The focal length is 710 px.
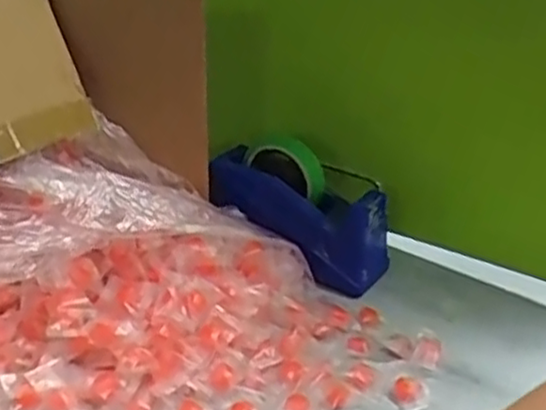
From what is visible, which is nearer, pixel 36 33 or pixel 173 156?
pixel 36 33

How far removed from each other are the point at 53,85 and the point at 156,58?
98mm

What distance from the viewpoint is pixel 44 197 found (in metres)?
0.623

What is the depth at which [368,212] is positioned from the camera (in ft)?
2.404

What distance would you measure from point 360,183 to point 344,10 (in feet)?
0.819

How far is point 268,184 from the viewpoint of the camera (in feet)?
2.523

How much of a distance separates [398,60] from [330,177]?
0.254 m

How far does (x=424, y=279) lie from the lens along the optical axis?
792 millimetres

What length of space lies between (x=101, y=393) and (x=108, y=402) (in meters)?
0.010

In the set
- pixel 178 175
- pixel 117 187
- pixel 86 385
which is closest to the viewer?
pixel 86 385

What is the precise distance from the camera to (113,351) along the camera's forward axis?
610mm

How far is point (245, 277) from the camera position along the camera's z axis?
0.675 metres

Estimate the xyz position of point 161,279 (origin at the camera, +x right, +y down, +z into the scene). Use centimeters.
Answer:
(-10.2, 6.8, 65.1)

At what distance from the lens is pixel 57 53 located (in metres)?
0.655

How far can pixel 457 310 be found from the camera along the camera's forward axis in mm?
746

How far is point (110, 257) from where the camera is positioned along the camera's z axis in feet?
2.204

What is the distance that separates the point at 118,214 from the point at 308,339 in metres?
0.206

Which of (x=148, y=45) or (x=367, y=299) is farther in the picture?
(x=367, y=299)

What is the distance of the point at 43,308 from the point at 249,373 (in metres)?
0.190

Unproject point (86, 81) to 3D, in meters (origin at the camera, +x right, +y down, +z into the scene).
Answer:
(-0.182, -0.121, 0.705)

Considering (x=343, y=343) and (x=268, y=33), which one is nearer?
(x=343, y=343)

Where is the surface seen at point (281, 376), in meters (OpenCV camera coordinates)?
(0.007, 0.147, 0.611)

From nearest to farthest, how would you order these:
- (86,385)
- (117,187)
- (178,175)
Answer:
(86,385), (117,187), (178,175)
